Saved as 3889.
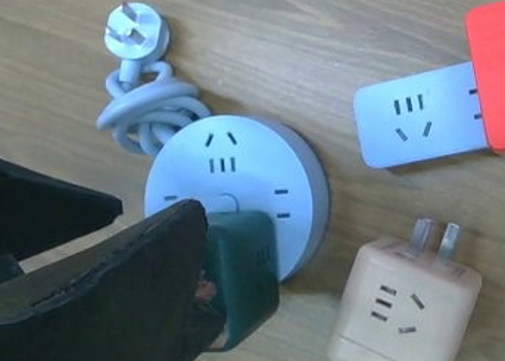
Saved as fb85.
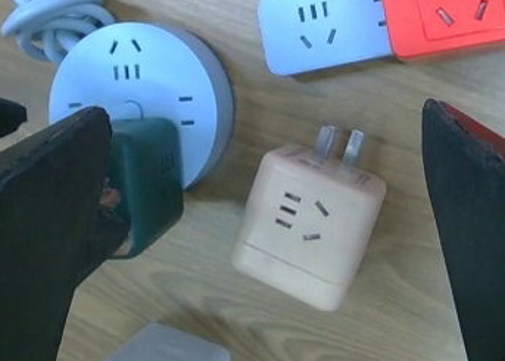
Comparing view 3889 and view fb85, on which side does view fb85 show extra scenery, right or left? Right
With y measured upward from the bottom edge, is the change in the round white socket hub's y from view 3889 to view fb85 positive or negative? Positive
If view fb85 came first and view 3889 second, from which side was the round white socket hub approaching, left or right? Left
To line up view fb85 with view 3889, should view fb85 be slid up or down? Down
